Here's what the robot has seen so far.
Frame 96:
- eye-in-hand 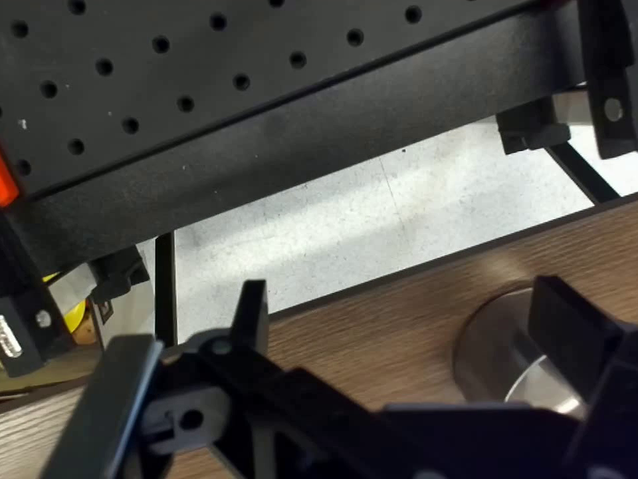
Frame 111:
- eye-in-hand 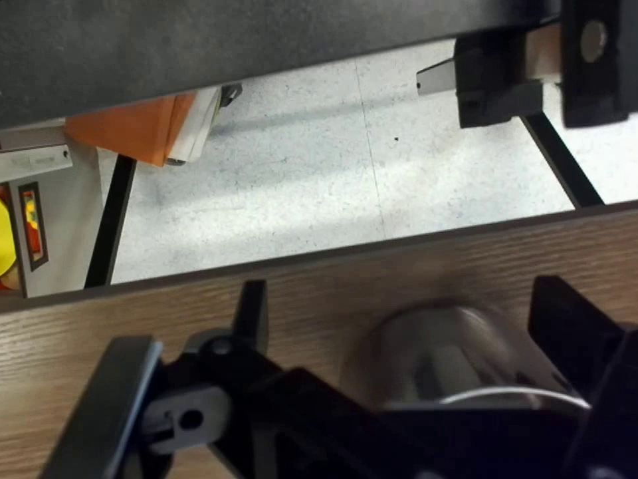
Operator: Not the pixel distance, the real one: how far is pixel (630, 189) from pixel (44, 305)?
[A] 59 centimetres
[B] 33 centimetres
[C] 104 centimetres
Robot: C
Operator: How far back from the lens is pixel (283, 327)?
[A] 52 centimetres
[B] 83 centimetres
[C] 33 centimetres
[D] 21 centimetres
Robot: D
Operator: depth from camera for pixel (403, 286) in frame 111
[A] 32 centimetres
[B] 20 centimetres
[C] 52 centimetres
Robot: B
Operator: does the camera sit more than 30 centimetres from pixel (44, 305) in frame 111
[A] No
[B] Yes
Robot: A
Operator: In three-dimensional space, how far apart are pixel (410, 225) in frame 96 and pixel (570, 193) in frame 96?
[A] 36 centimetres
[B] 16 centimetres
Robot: A
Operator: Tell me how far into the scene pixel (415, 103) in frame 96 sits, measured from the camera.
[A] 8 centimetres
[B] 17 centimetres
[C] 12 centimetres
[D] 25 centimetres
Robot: D
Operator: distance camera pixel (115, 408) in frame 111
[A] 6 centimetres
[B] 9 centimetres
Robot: B
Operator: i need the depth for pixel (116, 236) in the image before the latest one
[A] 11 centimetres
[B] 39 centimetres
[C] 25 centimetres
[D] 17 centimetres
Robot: C
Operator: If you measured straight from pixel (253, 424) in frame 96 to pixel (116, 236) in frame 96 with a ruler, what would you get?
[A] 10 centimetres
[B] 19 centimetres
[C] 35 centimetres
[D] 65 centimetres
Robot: B
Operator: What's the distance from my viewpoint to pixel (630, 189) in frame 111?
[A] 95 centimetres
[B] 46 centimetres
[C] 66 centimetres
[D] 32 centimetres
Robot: A
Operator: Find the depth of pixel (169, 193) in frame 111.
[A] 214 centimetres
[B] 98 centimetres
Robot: B
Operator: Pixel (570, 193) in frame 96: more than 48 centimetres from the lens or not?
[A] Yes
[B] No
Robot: A
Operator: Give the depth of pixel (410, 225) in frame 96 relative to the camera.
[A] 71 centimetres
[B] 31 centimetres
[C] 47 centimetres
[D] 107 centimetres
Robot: D
